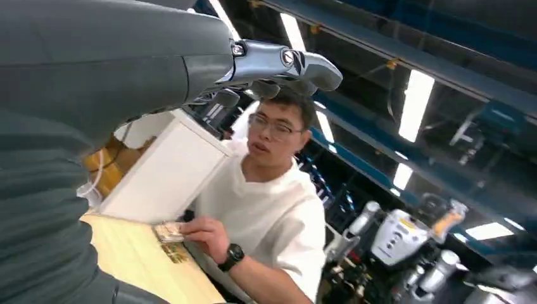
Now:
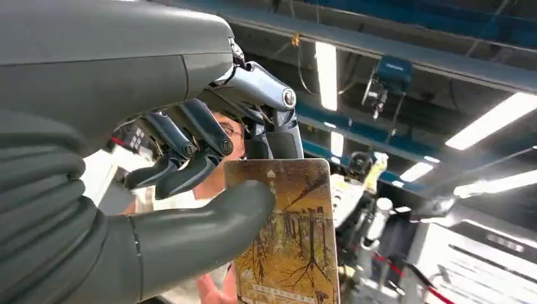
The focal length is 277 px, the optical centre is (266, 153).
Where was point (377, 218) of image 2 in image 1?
[437, 270]
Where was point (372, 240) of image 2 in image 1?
[425, 292]
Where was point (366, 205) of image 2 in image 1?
[428, 253]
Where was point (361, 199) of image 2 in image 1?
[425, 245]
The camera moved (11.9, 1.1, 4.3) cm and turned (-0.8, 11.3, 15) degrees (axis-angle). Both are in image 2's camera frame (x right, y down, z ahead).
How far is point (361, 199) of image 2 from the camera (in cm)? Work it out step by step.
In image 1: (425, 245)
Lens distortion: small
Without the rotation = (425, 245) rotated by (0.8, -11.3, -15) degrees = (375, 199)
Shift in x = 375 − 361 = 14 px
Pixels from centre = 375 − 266 = 109 px
Depth = (focal length × move right − pixels from centre × move ahead) / shift = (277 × 11.9 − 109 × 4.3) / 14 = (3296.3 − 468.7) / 14 = 2827.6 / 14 = 202.0 cm
